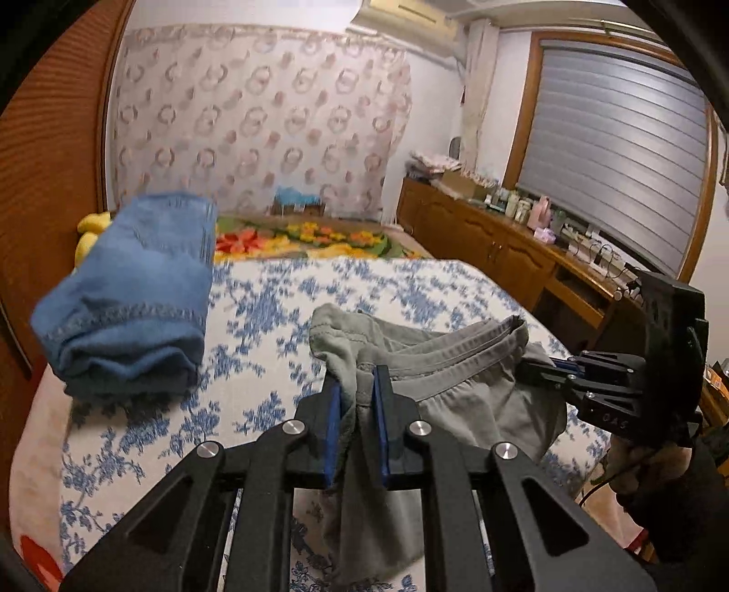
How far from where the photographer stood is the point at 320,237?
1257 mm

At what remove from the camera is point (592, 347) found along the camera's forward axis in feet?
2.335

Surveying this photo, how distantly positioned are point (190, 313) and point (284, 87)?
195.7 centimetres

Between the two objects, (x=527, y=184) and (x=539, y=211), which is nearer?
(x=539, y=211)

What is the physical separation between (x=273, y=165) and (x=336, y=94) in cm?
69.5

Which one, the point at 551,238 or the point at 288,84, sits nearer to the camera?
the point at 551,238

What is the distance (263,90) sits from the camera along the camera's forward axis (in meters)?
1.390

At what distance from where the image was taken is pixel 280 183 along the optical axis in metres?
1.835

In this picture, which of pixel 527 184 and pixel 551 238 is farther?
pixel 527 184

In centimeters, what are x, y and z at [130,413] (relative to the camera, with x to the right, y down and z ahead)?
(-19.5, 9.1, 17.2)

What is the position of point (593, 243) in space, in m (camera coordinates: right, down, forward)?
(1.389, -0.375, 1.188)

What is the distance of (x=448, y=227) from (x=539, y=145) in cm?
94.7

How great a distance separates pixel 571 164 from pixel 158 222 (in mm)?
2034

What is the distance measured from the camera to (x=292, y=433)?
7.4 centimetres

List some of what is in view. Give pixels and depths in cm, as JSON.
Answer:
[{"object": "wooden dresser", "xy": [501, 255], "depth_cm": 142.4}]

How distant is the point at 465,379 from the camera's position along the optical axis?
6.68 inches

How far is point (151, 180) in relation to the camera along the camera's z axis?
142.0cm

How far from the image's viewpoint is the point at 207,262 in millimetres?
257
